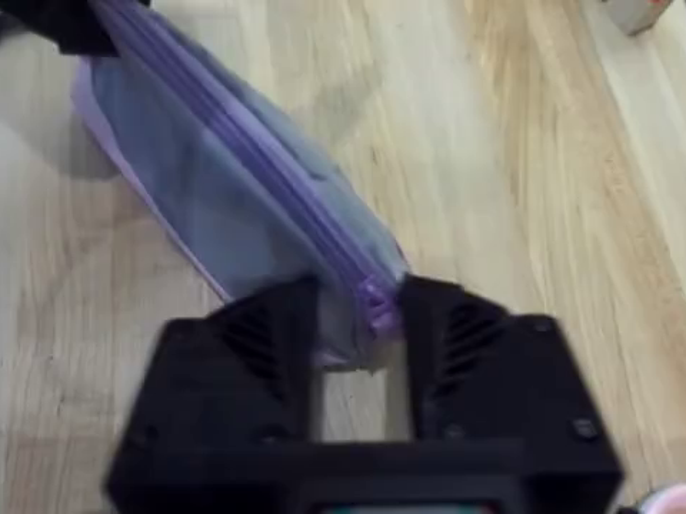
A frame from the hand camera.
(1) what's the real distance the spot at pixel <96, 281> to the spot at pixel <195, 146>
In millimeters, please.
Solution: About 102 mm.
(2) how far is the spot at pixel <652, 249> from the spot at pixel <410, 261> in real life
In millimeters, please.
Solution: About 152 mm.
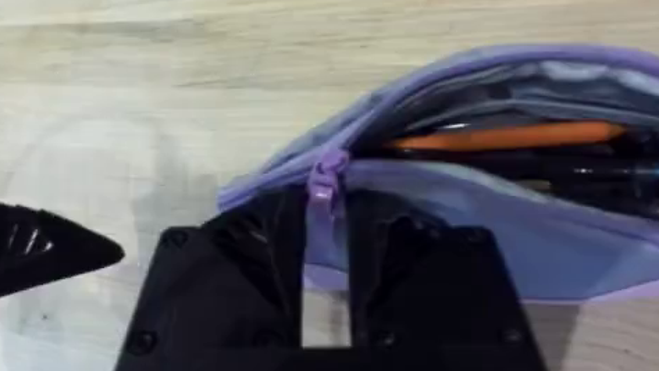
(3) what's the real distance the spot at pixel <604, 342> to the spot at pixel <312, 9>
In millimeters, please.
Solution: About 237 mm.
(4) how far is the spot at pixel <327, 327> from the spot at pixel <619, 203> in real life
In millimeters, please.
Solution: About 161 mm.
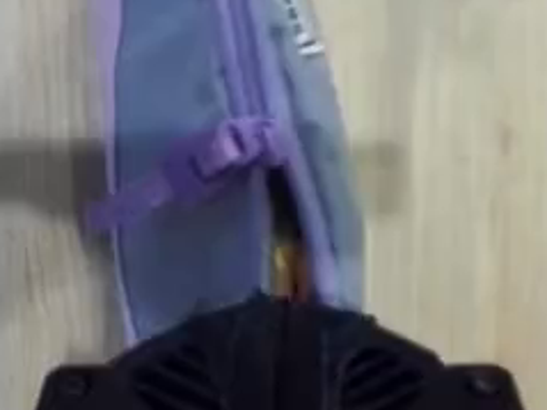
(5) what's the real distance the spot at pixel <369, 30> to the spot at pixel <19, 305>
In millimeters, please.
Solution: About 174 mm.
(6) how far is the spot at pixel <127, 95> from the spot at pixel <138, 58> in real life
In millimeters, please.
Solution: About 13 mm.
